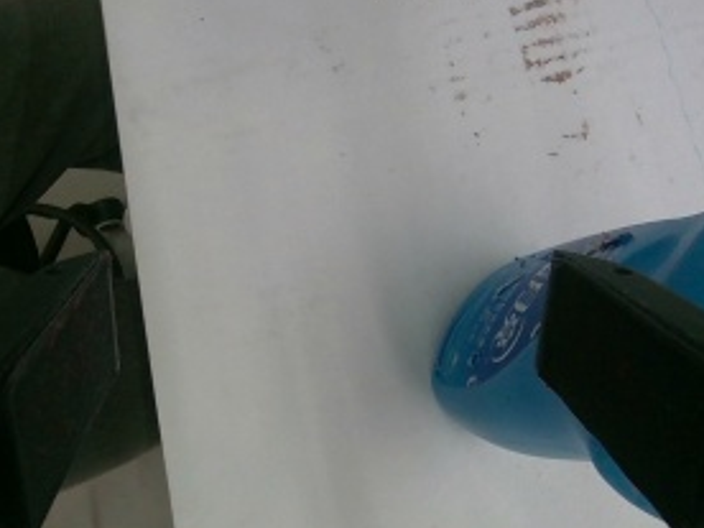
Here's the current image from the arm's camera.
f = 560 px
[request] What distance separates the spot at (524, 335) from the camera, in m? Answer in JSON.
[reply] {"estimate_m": 0.204}
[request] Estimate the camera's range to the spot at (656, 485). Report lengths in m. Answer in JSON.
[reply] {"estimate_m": 0.082}
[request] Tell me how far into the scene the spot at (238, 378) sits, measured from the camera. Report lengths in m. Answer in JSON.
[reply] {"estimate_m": 0.272}
